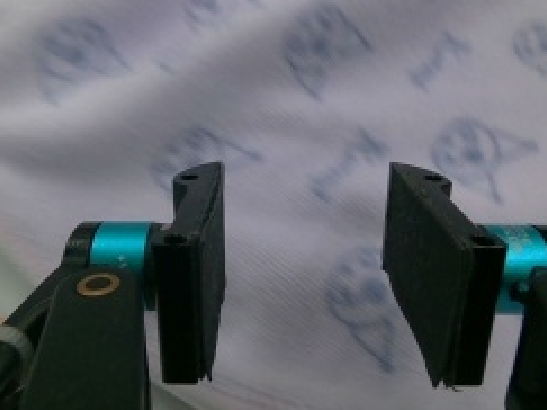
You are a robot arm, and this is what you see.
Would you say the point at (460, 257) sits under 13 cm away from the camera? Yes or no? yes
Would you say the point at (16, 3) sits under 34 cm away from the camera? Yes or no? yes
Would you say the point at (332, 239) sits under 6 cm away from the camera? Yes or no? no
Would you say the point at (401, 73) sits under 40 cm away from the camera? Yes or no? yes
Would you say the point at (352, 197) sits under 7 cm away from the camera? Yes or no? no
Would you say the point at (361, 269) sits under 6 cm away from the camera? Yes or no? no
